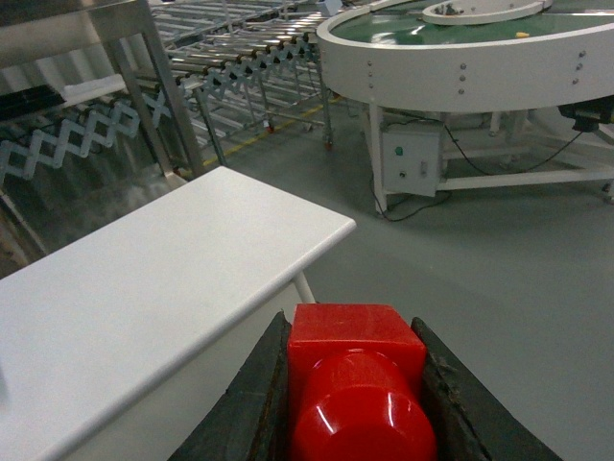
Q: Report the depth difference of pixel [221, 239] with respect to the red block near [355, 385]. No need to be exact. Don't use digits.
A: Seven hundred three millimetres.
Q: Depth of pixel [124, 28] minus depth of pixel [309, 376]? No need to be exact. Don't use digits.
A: Nine hundred eighty-seven millimetres.
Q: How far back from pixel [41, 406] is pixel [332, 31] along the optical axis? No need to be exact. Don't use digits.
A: One thousand five hundred sixty-eight millimetres.
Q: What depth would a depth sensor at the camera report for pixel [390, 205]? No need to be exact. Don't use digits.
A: Two thousand one hundred four millimetres.
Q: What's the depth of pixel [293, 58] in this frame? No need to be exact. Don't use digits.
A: Two thousand three hundred twelve millimetres.
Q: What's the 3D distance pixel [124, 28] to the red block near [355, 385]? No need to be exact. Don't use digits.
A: One thousand two hundred ninety-one millimetres.
